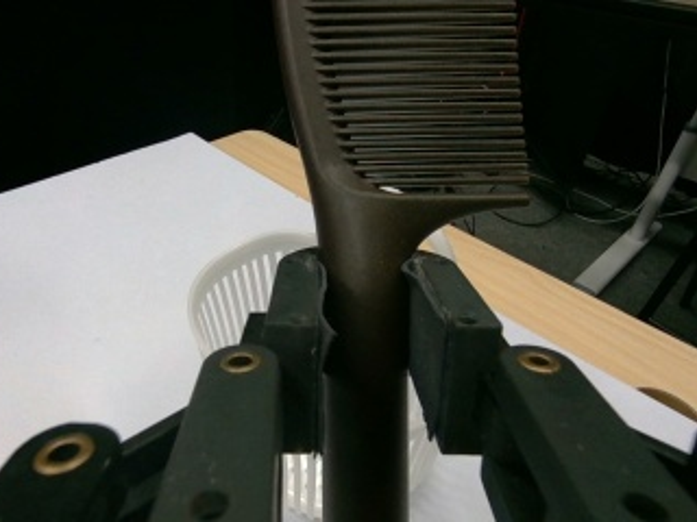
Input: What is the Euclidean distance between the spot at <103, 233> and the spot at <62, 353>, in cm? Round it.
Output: Approx. 14 centimeters.
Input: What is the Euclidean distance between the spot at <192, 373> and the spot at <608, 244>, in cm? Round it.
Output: Approx. 160 centimeters.
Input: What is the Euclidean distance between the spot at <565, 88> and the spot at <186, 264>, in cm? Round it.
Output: Approx. 155 centimeters.
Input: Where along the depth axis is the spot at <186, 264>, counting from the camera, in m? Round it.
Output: Approx. 0.39 meters.
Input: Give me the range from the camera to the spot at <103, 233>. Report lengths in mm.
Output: Approx. 413 millimeters.
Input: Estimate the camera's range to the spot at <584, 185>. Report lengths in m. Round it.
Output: Approx. 1.85 meters.
